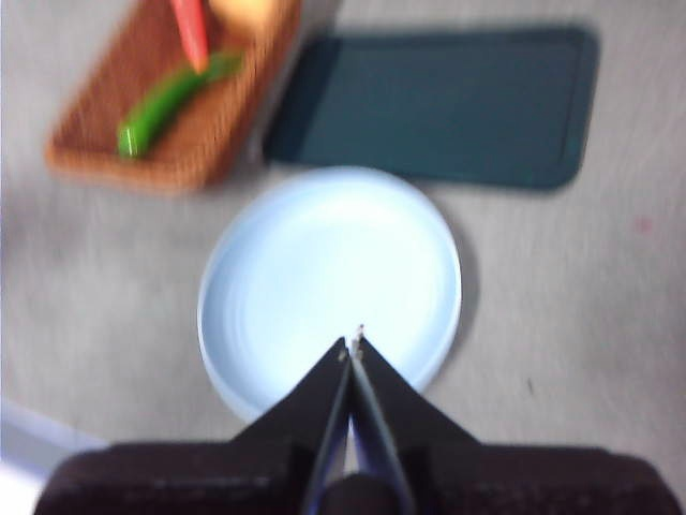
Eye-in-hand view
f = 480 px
Question: What depth does the camera see the spot at (161, 30) at in millimeters?
Answer: 519

Question: What's the camera depth reading for the plate at (280, 323) in millimeters?
Answer: 374

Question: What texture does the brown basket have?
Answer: A woven texture

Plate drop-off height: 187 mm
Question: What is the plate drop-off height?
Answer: The plate drop-off height is 187 mm.

Question: Estimate how far the spot at (161, 30) lies from the plate at (280, 323) in the physical scene. Report lengths in millimeters.
Answer: 359

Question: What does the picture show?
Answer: A robot gripper is above a pale round plate on a grey surface, with a dark rectangular tray and a brown basket holding a green pepper and a red item nearby.

Question: ok so the spot at (124, 122) and the spot at (230, 238), which one is further away from the camera in this shot
Answer: spot at (124, 122)

